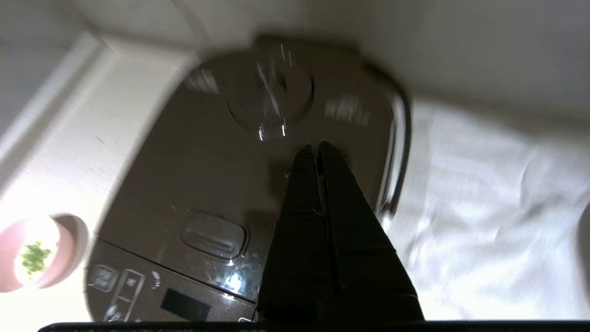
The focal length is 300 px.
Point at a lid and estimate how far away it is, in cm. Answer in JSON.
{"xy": [208, 161], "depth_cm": 27.3}
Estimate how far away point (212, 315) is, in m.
0.23
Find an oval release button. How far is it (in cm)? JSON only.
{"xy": [215, 235], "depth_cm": 24.6}
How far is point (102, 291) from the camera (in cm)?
25.0
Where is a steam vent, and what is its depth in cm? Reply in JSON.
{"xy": [272, 92], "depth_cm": 28.7}
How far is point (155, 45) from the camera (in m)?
0.61
